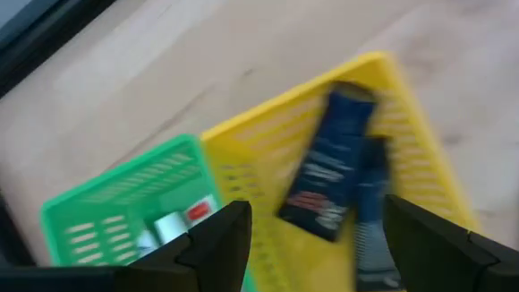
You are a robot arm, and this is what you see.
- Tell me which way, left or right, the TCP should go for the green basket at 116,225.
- Left.
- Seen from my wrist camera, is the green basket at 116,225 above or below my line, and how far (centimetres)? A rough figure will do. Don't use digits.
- Down seven centimetres.
